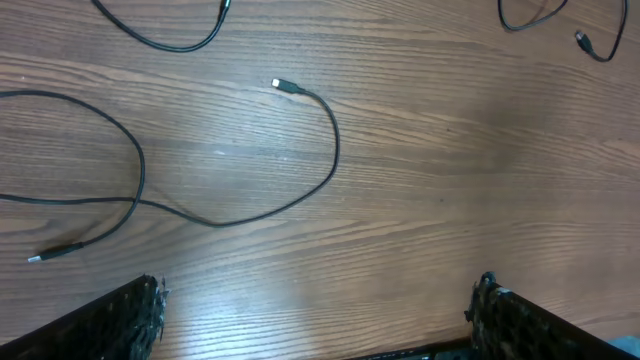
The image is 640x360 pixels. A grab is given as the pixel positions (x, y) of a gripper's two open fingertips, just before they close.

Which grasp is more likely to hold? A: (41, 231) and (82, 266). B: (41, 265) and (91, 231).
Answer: A

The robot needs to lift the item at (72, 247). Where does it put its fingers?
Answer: [[64, 234], [75, 259]]

